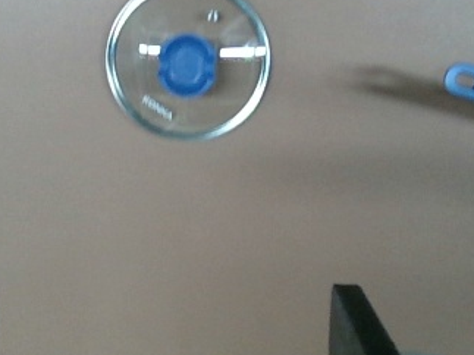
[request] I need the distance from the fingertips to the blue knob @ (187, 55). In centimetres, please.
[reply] Close to 40.1 cm.
